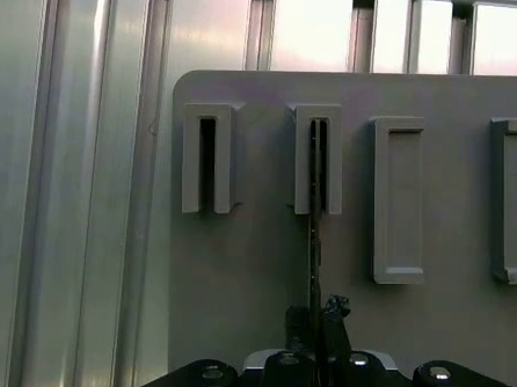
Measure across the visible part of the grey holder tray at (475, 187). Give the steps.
True span: about 10.9 cm
Edge pixels: (411, 368), (417, 76)
Span in pixels = sqrt((417 - 411)^2 + (368 - 76)^2) = 292 px
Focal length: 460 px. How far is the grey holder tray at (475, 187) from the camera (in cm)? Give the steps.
Depth = focal length * true span / span in pixels = 460 * 10.9 / 292 = 17.2 cm
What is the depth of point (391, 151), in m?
0.163
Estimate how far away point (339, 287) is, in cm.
17.0
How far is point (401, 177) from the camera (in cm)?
16.2
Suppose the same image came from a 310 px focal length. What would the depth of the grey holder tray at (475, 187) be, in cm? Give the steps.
Depth = focal length * true span / span in pixels = 310 * 10.9 / 292 = 11.6 cm
